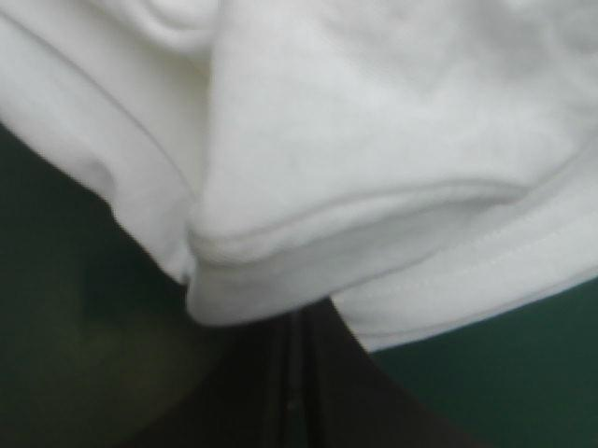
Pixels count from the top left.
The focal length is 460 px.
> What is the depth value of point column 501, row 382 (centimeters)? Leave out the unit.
11.9
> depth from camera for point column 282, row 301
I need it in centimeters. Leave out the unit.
10.4
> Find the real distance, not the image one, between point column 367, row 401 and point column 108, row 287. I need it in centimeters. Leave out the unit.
6.8
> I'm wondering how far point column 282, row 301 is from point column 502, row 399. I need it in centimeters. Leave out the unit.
6.4
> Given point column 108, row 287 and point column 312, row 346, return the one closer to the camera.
point column 312, row 346
